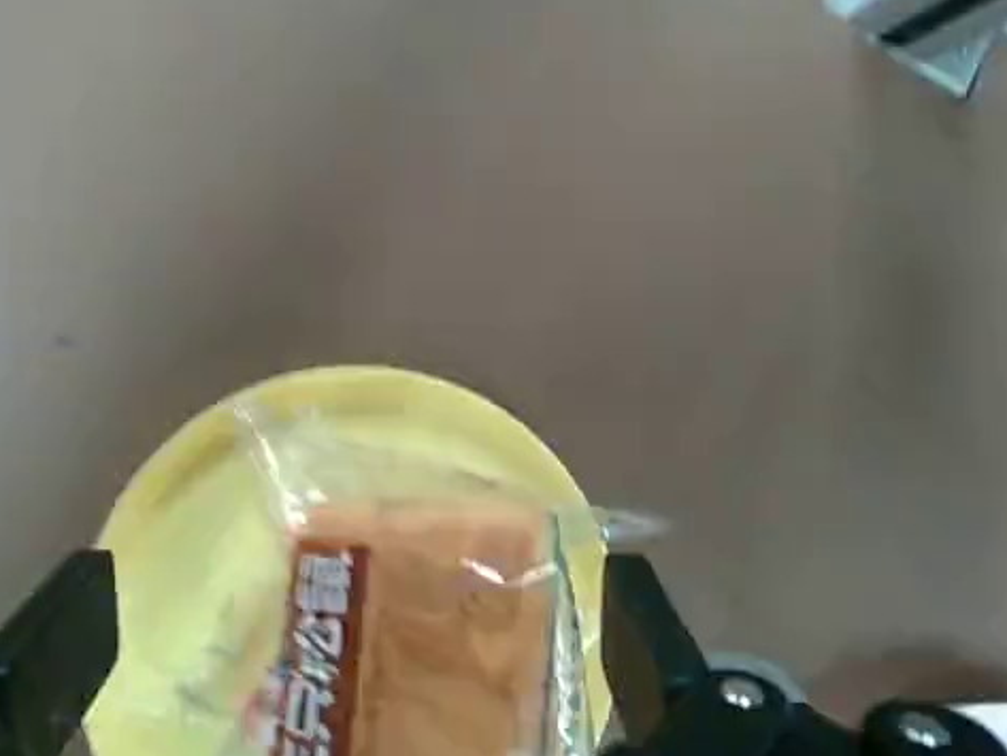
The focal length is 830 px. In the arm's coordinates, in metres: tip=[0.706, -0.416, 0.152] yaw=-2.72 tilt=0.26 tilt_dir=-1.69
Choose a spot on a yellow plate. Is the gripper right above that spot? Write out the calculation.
Yellow plate: pixel (188, 535)
Where the gripper would land: (337, 474)
Gap right in the picture ≈ -0.052 m
Gap up in the picture ≈ -0.021 m
Picture right, in the arm's axes = (cos(yaw), sin(yaw)) = (cos(-2.72), sin(-2.72)) = (-0.912, -0.409)
Picture up, in the arm's axes = (-sin(yaw), cos(yaw)) = (0.409, -0.912)
Move = gap right × picture right + gap up × picture up = -0.052 × (-0.912, -0.409) + (-0.021) × (0.409, -0.912) = (0.039, 0.040) m
New position = tip + move = (0.706, -0.416) + (0.039, 0.040) = (0.745, -0.376) m
Length of the move = √(0.039² + 0.040²) = 0.056 m
Lined up (within 0.02 m)? 0.056 ≥ 0.02, so no
